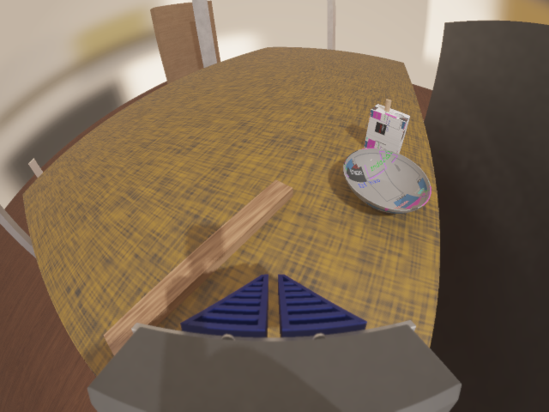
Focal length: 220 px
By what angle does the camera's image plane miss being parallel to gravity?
48 degrees

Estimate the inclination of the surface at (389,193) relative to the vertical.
90 degrees

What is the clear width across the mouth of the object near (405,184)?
12.3 centimeters

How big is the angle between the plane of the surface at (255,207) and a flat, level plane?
0 degrees

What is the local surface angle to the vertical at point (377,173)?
53 degrees

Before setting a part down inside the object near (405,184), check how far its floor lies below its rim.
3.4 centimeters

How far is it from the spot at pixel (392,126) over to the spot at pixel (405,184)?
9.8 centimeters

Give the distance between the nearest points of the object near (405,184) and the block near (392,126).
3.6 centimeters

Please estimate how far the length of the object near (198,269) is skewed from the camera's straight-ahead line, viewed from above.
44 degrees

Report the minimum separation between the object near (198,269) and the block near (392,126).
18.1 centimeters

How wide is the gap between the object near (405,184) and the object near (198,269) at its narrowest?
6.9 centimeters

